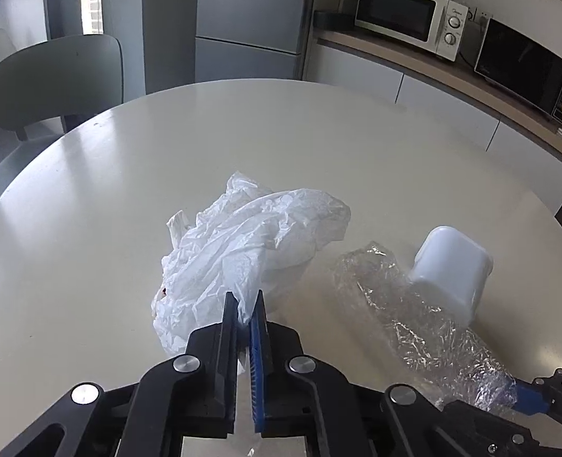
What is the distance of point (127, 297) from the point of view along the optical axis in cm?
20.4

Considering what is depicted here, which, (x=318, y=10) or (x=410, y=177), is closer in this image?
(x=410, y=177)

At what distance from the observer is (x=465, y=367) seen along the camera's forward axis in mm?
161

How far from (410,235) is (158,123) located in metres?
0.330

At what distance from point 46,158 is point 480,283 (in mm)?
445

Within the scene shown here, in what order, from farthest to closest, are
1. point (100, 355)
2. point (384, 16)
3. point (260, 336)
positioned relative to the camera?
point (384, 16) > point (100, 355) > point (260, 336)

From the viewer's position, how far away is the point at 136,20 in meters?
1.126

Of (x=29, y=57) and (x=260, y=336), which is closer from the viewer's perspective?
(x=260, y=336)

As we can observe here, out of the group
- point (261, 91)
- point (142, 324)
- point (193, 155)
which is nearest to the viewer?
point (142, 324)

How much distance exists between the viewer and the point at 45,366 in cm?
15.3

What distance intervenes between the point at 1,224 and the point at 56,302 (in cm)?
12.4

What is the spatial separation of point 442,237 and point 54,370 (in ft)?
0.913

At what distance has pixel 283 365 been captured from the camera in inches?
3.30

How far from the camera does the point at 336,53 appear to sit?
1.106 metres

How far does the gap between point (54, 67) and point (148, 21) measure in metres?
0.600

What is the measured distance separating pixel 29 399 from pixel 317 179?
321 millimetres

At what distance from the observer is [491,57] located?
2.926 ft

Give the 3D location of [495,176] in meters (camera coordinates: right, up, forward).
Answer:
(0.351, 0.081, 0.438)

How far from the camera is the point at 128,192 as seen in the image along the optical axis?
0.282 meters

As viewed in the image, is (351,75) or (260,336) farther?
(351,75)

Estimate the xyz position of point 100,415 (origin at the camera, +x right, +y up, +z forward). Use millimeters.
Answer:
(-40, -44, 57)

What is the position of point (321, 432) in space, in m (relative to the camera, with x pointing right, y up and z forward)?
(0.010, -0.042, 0.058)

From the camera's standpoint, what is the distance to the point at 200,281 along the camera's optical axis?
133mm
